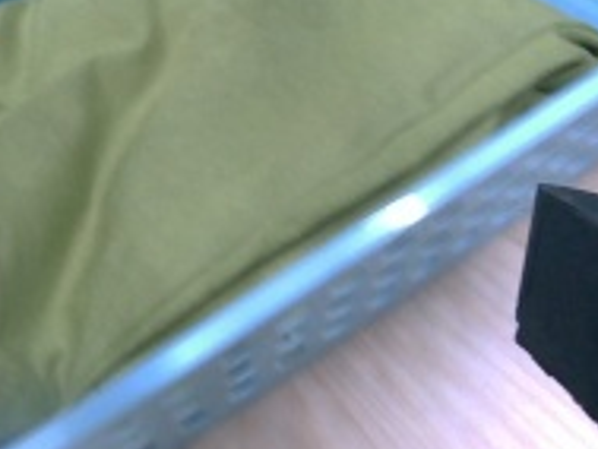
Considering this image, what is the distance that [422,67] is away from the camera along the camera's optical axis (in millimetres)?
222

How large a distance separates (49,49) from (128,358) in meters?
0.122

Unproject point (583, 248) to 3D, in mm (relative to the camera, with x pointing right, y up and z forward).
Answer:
(34, -3, 90)

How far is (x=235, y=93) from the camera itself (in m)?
0.227

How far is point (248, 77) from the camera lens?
0.754ft

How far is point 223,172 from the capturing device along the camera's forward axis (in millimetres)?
213

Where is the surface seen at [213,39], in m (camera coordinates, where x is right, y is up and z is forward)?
(-0.031, 0.066, 0.240)

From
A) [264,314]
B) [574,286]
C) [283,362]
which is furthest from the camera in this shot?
[283,362]

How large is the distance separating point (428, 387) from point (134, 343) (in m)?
0.084

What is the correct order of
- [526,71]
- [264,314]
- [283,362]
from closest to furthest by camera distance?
[264,314]
[283,362]
[526,71]

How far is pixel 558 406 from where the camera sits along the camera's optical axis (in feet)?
0.677

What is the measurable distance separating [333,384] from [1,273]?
10.3 centimetres

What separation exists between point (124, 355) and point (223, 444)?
0.038 meters

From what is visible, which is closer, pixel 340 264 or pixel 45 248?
pixel 340 264

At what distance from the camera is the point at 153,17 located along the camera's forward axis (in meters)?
0.245

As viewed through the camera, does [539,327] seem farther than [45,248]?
No

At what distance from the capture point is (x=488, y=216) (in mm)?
204

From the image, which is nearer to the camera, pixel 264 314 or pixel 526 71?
pixel 264 314

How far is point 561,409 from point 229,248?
100mm

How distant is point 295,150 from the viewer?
0.214m

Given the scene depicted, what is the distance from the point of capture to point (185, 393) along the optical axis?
0.509ft

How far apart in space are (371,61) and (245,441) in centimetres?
12.4

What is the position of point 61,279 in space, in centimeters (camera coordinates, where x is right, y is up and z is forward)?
(-7.2, -1.7, 20.2)
